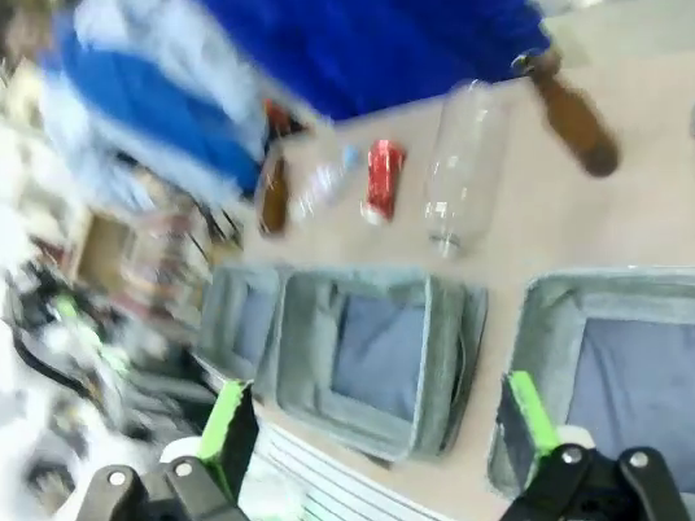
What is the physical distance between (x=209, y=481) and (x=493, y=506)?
1.578 feet

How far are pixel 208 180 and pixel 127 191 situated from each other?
31.6cm

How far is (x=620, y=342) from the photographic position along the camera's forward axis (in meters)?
0.410

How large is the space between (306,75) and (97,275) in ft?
6.389

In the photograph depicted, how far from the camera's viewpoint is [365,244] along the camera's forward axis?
2.529ft

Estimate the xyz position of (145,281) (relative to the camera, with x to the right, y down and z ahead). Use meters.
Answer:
(-0.961, 0.104, 2.103)

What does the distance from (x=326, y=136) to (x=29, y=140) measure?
4.931 meters

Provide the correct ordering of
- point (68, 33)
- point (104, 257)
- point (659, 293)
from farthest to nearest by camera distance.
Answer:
point (104, 257)
point (68, 33)
point (659, 293)

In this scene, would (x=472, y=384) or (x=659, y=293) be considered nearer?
(x=659, y=293)

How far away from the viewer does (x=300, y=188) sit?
3.229 ft

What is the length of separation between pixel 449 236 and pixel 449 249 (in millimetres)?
18

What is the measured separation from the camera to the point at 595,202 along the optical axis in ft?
1.576

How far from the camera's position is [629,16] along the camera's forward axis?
1.317 meters

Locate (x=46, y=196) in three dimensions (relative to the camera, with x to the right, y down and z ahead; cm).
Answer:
(-365.0, -75.4, 483.9)

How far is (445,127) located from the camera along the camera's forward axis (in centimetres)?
69.9

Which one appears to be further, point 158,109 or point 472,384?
point 158,109

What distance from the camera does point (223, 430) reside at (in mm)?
114

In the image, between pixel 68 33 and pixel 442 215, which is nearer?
pixel 442 215

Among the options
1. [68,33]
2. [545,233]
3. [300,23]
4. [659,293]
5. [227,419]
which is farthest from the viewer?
[68,33]

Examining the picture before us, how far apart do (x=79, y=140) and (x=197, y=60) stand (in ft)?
1.310

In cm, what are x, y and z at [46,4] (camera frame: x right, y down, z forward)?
(-77.2, -63.9, 88.8)

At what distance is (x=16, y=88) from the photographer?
3520 millimetres

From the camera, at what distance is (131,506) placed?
85mm
